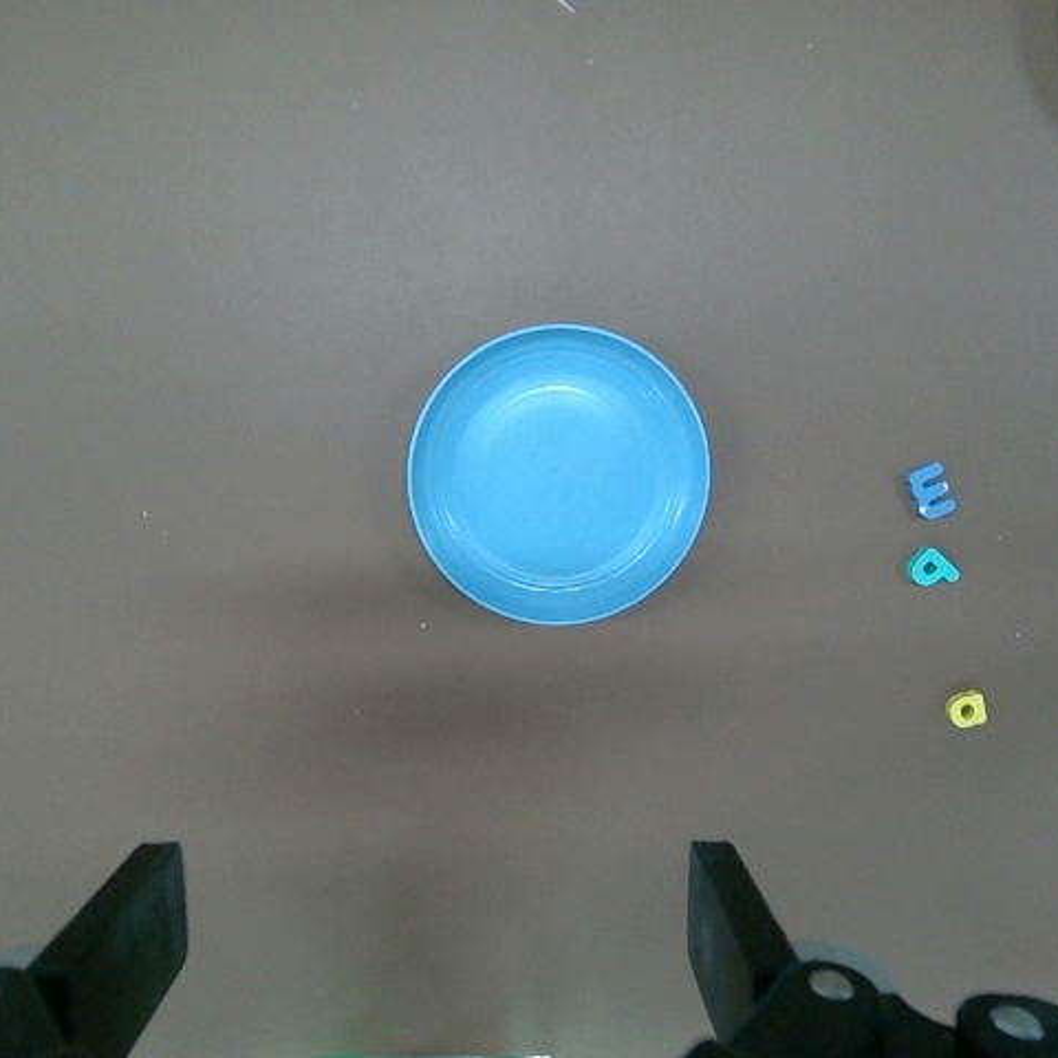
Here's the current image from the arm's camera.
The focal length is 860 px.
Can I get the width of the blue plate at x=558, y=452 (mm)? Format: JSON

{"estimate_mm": 196}

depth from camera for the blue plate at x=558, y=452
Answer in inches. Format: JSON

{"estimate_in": 22.6}

